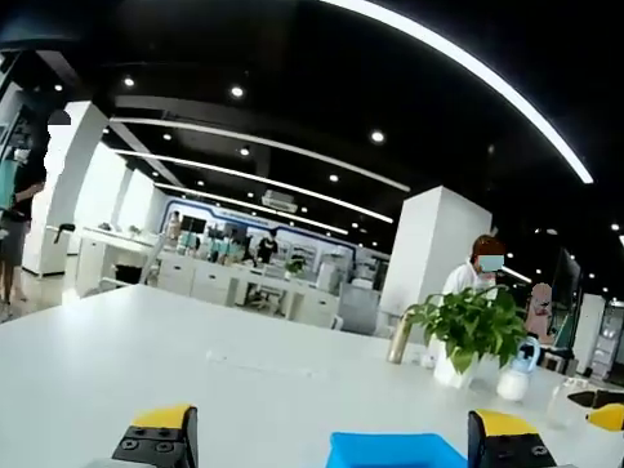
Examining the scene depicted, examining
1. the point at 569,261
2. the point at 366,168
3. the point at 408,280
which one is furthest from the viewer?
the point at 366,168

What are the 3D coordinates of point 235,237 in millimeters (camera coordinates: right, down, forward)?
(-1483, 46, 5134)

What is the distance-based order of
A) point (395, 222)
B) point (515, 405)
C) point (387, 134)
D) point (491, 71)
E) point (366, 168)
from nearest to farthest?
point (515, 405) → point (491, 71) → point (387, 134) → point (366, 168) → point (395, 222)

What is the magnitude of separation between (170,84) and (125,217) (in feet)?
11.897

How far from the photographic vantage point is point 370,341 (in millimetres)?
1089

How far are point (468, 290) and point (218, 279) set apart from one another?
89.08 inches

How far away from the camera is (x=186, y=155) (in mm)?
4615

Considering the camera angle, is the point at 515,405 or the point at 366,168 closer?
the point at 515,405

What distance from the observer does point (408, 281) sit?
10.290ft

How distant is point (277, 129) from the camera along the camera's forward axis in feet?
10.701

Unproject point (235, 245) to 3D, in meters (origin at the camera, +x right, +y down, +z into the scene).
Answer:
(-1.467, 0.192, 5.068)

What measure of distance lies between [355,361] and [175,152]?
5.027 meters

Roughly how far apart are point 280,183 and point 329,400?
15.783ft

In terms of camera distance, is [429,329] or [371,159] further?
[371,159]

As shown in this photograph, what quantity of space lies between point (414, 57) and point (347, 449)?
7.622 ft

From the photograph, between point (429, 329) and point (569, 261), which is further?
point (569, 261)

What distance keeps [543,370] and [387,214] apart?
4135 millimetres

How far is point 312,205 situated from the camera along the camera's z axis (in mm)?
5293

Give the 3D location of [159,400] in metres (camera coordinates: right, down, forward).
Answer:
(-0.236, 0.232, 0.302)

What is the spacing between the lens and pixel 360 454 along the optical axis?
25.5cm

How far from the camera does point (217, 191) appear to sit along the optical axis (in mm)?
5414

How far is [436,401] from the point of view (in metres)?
0.519

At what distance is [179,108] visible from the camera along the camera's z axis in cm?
293.3
